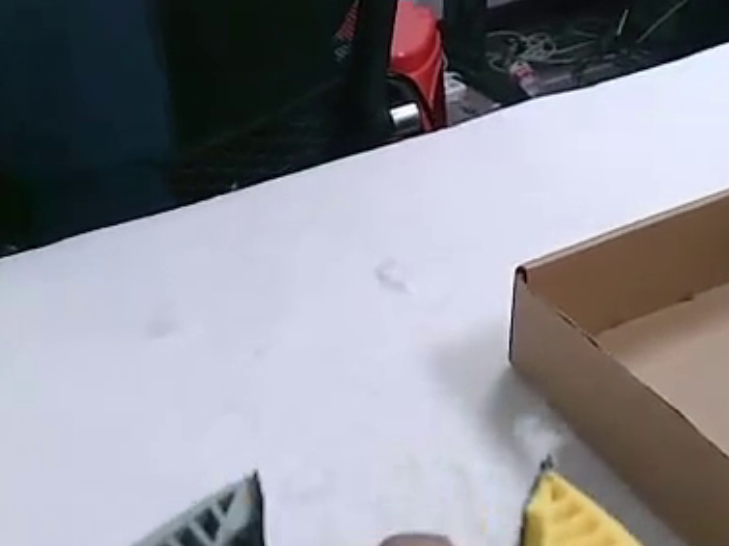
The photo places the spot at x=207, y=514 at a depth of 11.7 centimetres.
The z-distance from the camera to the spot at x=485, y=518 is 35.4 centimetres.
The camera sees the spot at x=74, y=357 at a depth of 46.1 centimetres.
